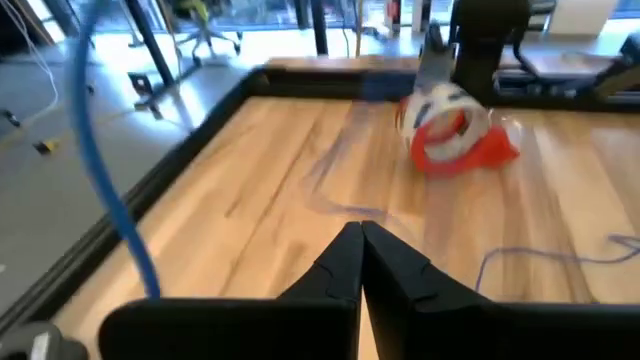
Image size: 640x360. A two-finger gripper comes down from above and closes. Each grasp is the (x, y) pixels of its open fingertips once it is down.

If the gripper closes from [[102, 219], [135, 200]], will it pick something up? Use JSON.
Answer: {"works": true}

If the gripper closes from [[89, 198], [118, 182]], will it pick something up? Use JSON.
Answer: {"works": false, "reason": "misses"}

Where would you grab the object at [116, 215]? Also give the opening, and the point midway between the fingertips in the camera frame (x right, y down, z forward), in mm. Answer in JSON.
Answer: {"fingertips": [[102, 217], [134, 201]], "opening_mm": 35, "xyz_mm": [-227, 29, 357]}

